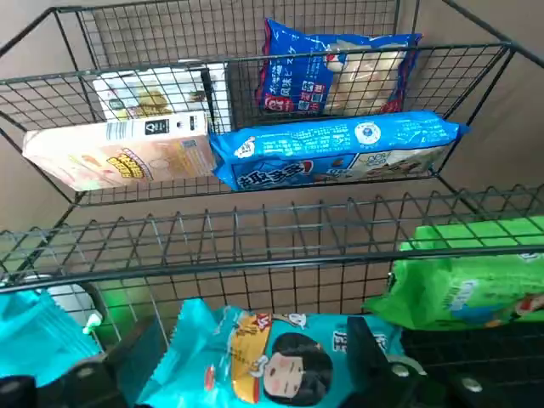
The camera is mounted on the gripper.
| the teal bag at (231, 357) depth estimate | 0.15 m. |
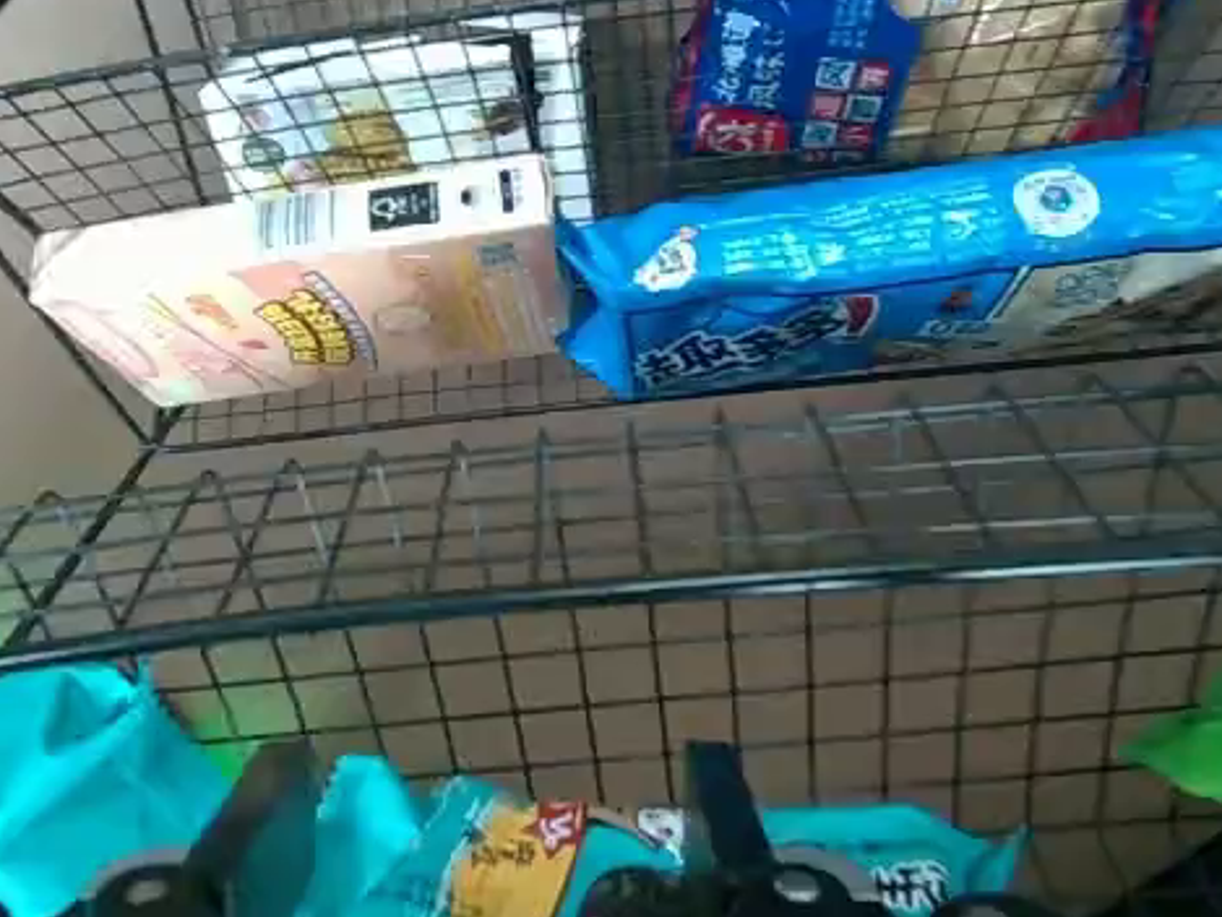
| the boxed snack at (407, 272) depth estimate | 0.30 m. |
